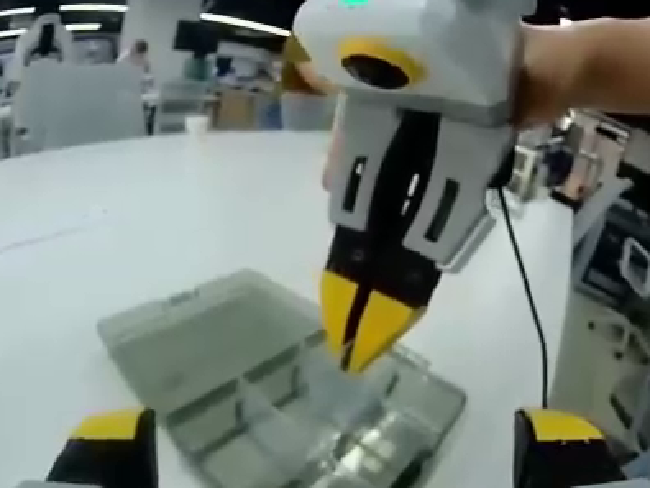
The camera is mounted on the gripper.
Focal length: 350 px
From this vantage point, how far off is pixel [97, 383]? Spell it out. Twenty-one centimetres
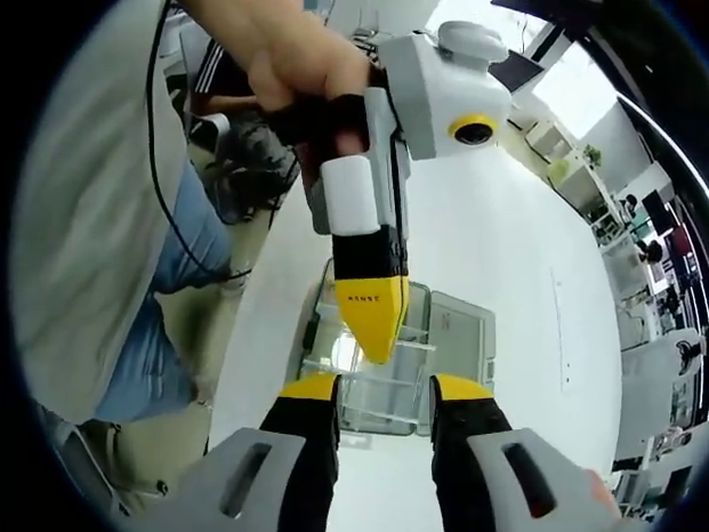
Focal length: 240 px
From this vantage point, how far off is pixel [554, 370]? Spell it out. Thirty-two centimetres
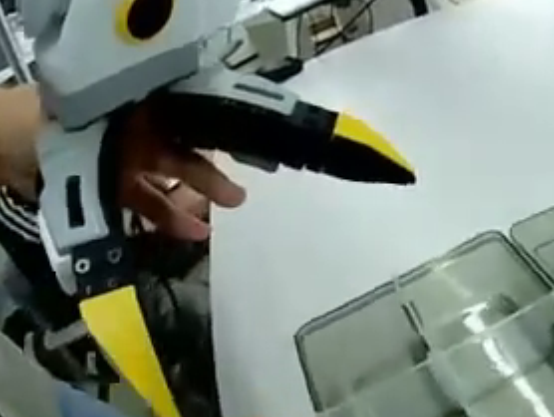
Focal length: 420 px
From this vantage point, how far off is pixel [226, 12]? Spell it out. Three hundred eighty centimetres
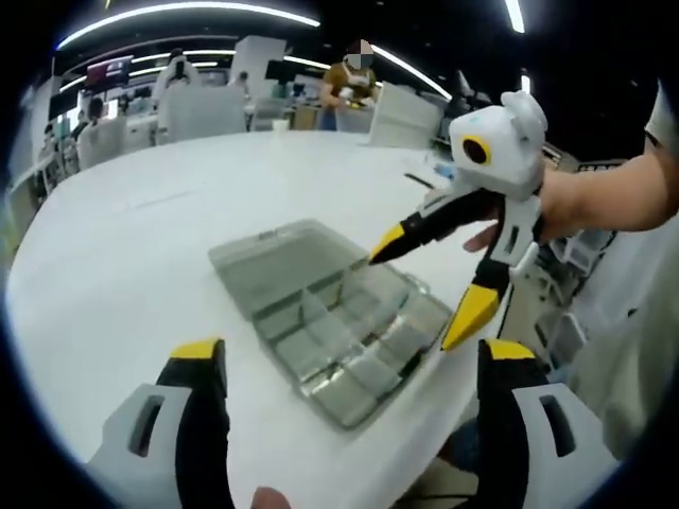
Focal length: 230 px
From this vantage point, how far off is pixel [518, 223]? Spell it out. Thirteen centimetres
